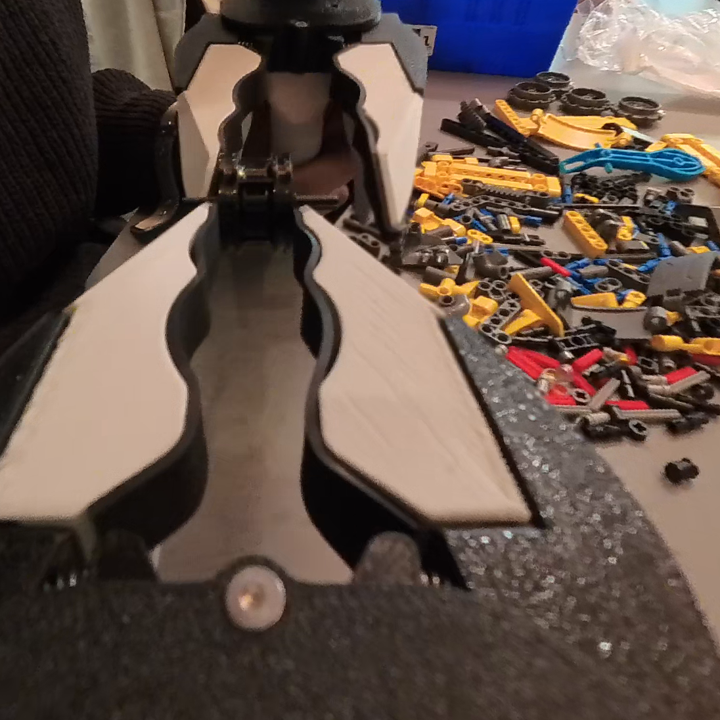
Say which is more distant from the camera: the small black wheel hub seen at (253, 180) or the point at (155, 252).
the small black wheel hub seen at (253, 180)
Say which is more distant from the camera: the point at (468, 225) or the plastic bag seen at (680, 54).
the plastic bag seen at (680, 54)
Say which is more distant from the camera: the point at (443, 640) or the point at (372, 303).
the point at (372, 303)
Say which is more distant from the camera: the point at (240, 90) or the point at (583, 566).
the point at (240, 90)
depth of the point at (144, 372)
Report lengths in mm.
around 80 millimeters
